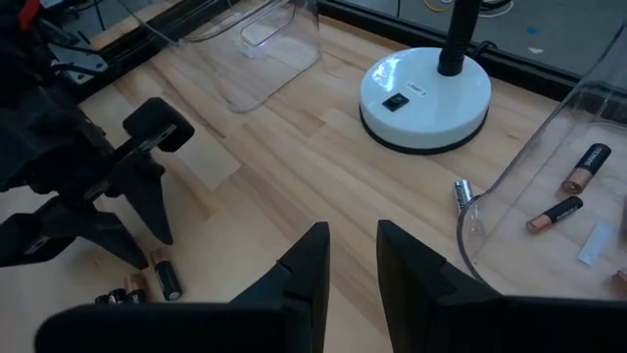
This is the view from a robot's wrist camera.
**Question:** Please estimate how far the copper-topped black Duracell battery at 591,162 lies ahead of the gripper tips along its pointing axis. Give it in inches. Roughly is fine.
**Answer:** Around 5in to go.

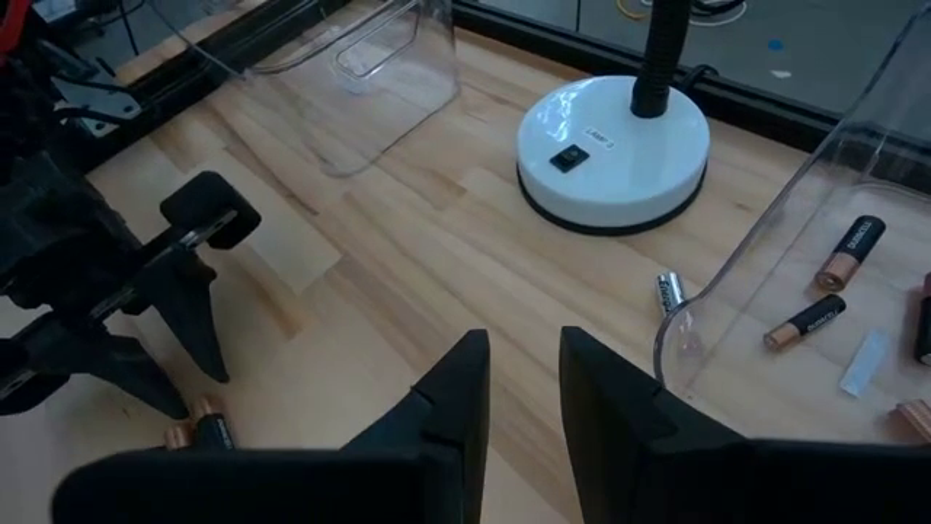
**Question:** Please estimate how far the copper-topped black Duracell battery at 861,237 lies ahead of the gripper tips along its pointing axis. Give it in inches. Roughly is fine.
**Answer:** Around 6in to go.

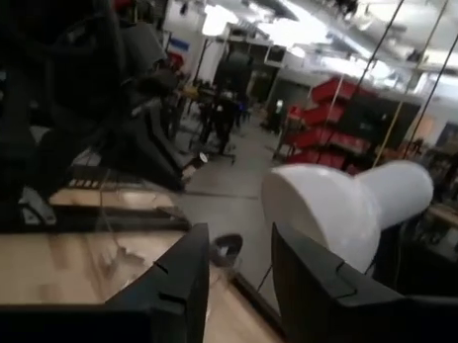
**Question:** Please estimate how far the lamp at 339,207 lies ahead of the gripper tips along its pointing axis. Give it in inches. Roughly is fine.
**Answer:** Around 6in to go.

